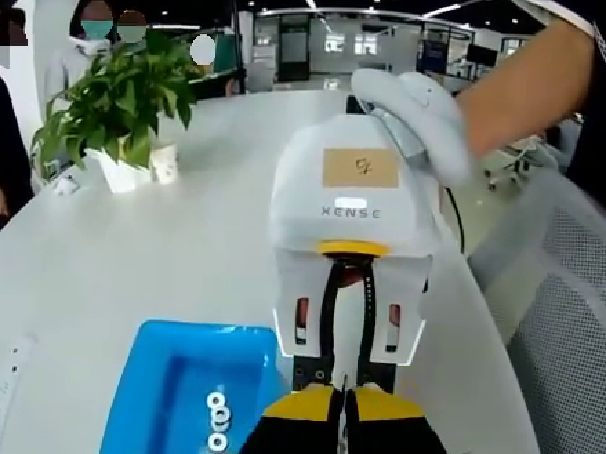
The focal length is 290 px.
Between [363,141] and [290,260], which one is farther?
[290,260]

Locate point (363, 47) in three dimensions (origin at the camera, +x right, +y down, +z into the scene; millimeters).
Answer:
(954, -3219, 4402)

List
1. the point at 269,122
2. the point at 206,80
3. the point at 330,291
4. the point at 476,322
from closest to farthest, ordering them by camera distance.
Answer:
1. the point at 330,291
2. the point at 476,322
3. the point at 269,122
4. the point at 206,80

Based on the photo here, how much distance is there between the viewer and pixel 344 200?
9.4 cm

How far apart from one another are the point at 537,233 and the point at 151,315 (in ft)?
1.461

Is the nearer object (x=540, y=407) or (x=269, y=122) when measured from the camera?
(x=540, y=407)

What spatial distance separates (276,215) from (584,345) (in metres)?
0.289

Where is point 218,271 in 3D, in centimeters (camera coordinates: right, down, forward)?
(-10.3, 5.1, 34.1)

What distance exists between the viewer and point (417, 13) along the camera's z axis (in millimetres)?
3883

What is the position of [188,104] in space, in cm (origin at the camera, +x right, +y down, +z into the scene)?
(-25.1, -26.7, 55.7)

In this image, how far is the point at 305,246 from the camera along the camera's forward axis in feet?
0.350

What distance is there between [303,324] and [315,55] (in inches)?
216.60

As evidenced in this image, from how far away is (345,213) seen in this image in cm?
9.3

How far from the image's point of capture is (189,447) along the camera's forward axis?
0.168 meters

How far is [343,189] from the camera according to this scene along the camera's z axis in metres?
0.094

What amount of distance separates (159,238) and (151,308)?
14.3 cm

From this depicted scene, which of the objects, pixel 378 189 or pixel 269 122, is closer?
pixel 378 189

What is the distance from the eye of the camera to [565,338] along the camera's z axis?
0.179 m

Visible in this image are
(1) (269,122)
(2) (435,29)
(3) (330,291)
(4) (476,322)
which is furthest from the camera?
(2) (435,29)

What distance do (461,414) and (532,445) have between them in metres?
0.078

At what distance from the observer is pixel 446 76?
3721mm

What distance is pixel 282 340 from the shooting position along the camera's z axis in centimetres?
15.7

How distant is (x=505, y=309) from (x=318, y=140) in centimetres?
30.6
